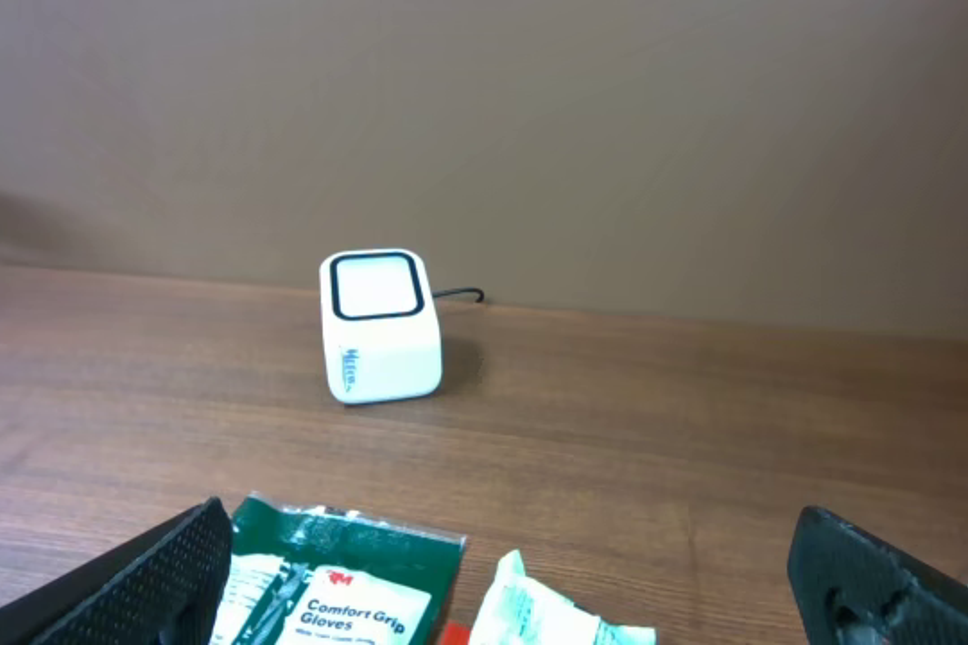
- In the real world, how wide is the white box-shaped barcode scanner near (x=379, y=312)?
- ~9cm
